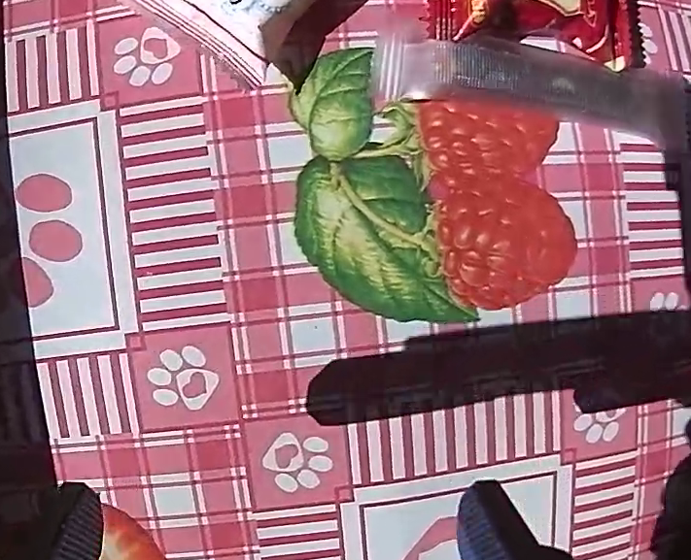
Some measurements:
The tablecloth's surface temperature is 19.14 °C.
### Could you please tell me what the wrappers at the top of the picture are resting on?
A patterned tablecloth

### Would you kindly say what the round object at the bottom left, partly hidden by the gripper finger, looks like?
It is a rounded, red and yellowish object that looks like part of an apple.

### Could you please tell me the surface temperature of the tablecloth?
19.14 °C

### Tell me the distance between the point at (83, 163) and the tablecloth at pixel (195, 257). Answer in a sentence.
My estimate is 4.8 cm.

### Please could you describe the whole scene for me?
A robot gripper is over a table covered with a pink and white checked cloth decorated with paw prints, stripes and a large printed picture of raspberries with green leaves. Some wrappers lie along the top edge, and a rounded red and yellow object is partly visible at the bottom left. Bright light casts dark shadows across the cloth.

